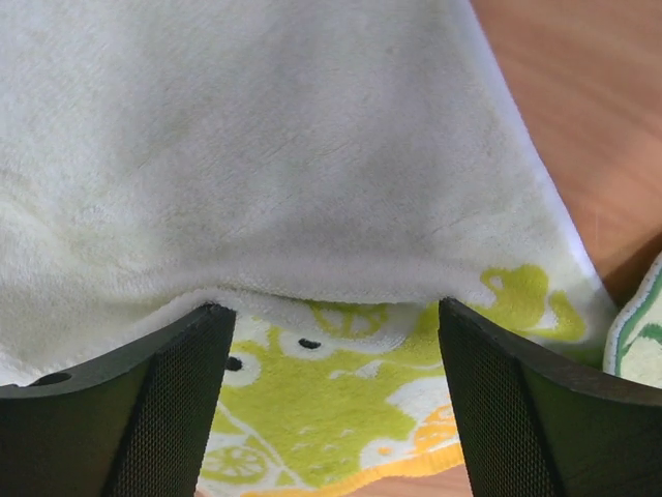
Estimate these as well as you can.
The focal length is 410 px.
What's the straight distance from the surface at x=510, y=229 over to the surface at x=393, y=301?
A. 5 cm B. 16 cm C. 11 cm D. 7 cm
A
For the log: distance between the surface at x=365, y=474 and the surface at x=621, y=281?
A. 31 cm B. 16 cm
B
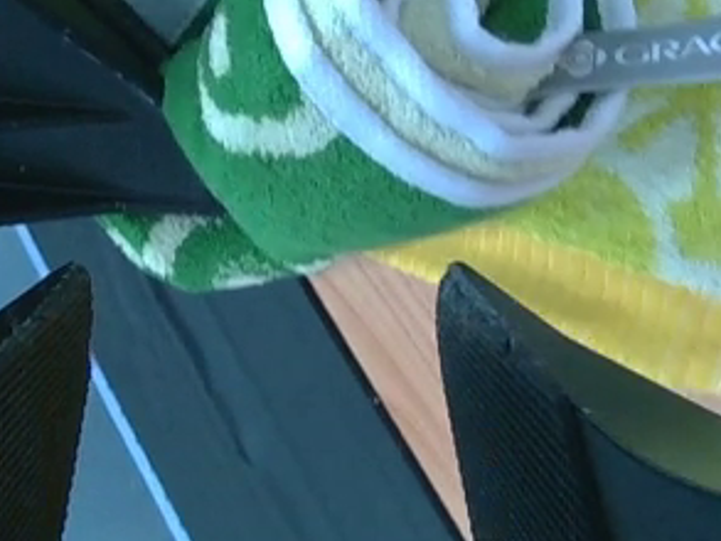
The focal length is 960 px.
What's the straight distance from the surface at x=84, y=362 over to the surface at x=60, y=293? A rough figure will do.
2 cm
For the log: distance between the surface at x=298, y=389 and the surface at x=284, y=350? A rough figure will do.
1 cm
